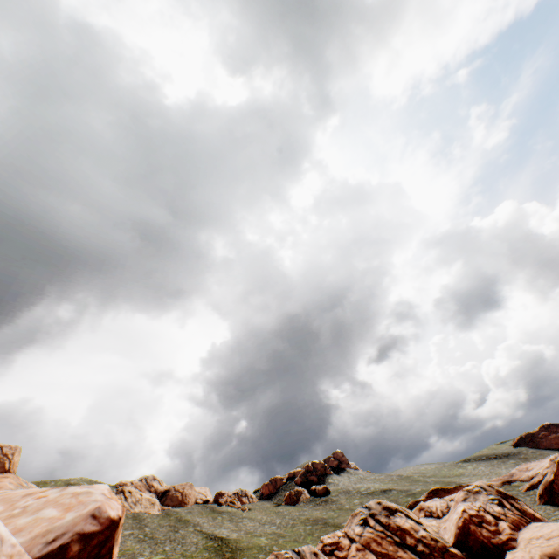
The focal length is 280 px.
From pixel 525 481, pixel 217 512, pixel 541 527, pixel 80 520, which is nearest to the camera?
pixel 80 520

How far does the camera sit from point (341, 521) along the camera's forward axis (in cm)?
5403

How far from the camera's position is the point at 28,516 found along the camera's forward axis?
9664 millimetres

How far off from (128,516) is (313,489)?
44.5 meters

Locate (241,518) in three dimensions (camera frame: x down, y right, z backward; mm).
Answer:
(53418, -8496, -62500)

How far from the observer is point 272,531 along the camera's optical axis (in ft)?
178

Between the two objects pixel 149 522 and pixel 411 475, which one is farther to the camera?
pixel 411 475

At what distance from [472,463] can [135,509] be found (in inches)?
3492

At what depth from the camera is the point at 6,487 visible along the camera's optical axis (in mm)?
14359

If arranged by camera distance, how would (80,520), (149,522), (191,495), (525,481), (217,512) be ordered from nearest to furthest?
(80,520) → (525,481) → (149,522) → (217,512) → (191,495)

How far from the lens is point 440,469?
79.9 meters

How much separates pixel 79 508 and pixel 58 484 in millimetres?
99836

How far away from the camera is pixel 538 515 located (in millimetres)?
36656

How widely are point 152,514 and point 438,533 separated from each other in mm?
60838

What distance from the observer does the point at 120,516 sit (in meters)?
10.6

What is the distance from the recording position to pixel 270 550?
1757 inches

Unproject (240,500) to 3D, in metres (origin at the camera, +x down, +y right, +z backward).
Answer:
(61.25, -10.75, -77.31)

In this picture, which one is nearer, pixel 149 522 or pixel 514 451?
pixel 149 522

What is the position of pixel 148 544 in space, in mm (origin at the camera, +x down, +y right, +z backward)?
(47185, -23243, -49750)

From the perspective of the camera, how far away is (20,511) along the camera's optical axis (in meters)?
10.1

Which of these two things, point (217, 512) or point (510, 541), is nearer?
point (510, 541)

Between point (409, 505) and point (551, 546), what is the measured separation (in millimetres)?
33553

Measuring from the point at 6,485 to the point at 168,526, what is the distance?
59816 millimetres
